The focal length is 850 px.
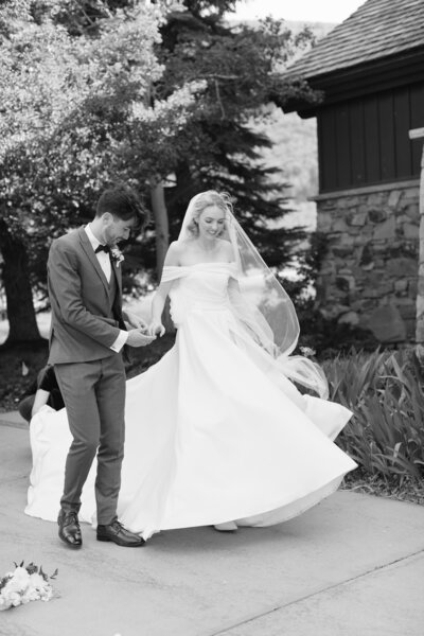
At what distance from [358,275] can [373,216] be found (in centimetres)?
95

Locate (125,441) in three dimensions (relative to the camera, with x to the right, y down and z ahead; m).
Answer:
(-0.54, 0.78, 5.36)

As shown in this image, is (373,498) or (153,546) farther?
(373,498)

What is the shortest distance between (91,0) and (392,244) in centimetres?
577

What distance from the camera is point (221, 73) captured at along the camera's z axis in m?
12.7

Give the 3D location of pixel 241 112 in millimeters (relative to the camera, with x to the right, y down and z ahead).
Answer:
(458, -3222, 13375)

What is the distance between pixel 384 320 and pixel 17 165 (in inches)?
235

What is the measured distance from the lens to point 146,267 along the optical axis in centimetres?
1527

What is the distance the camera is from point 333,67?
42.4ft

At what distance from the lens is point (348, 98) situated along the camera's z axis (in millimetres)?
13297

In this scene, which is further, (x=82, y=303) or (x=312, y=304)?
(x=312, y=304)

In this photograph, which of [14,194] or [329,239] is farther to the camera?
[329,239]

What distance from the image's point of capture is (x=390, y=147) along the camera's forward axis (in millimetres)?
12883

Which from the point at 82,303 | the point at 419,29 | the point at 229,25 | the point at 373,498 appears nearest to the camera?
the point at 82,303

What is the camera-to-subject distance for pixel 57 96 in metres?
9.69

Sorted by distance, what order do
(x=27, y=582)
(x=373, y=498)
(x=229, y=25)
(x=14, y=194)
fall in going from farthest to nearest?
(x=229, y=25) > (x=14, y=194) > (x=373, y=498) > (x=27, y=582)

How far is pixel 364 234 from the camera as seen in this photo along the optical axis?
13258mm

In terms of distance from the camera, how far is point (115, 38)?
10.4m

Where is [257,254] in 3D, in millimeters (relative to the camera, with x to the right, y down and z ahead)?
(309, -433, 5848)

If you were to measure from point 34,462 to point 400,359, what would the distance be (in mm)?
3505

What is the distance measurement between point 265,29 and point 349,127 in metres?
2.02

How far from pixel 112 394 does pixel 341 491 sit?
1982 mm

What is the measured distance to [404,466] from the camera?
573cm
